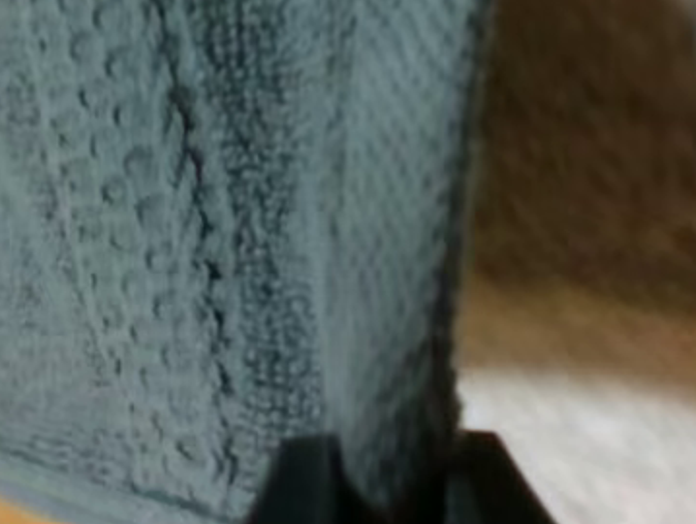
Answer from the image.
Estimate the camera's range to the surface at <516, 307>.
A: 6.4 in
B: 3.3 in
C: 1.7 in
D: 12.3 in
A
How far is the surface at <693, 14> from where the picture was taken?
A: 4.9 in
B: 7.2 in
A
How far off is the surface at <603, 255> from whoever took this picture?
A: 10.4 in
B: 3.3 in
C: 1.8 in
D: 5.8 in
D
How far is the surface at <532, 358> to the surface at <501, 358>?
0.2 in
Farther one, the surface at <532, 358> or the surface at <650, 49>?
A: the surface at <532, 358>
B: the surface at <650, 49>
A
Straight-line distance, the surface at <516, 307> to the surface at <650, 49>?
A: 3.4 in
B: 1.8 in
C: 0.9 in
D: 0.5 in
B
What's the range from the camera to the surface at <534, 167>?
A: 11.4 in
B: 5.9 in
B
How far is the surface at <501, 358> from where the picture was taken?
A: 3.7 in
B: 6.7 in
B
